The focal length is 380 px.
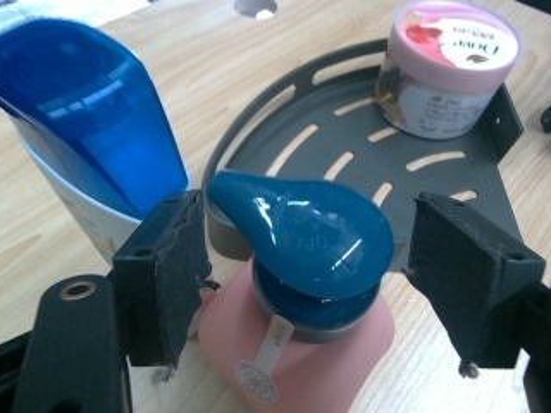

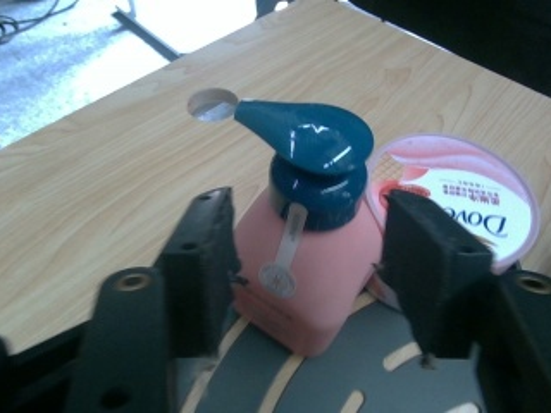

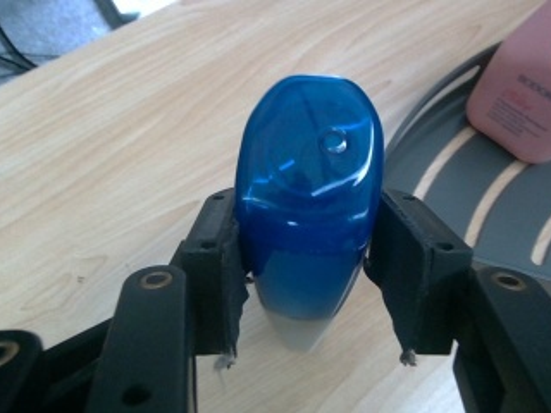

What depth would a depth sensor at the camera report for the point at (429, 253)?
3.0 in
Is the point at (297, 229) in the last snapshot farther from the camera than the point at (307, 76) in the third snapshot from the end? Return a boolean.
false
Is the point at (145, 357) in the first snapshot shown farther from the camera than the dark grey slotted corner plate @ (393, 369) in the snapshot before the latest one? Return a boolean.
false
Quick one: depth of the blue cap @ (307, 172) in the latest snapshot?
3.4 in
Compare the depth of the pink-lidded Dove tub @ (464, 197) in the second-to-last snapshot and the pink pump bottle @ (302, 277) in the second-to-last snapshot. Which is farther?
the pink-lidded Dove tub
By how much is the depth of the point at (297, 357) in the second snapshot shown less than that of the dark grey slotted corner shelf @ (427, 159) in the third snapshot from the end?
3.1 in
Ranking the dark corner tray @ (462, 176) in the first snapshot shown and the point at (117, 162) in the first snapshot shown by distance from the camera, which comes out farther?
the dark corner tray @ (462, 176) in the first snapshot shown
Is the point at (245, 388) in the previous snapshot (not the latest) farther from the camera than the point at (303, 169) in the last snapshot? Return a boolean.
true
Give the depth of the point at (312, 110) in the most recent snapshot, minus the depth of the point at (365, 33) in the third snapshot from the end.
-12.4 in
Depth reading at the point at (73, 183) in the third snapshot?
10.8 in
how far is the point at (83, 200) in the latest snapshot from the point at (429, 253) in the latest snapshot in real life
10.1 in
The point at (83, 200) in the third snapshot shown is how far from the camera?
10.6 in
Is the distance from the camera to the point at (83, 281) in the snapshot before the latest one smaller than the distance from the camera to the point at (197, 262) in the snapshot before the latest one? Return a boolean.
false
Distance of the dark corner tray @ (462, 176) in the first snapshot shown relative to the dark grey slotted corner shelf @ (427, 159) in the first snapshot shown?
1.2 in
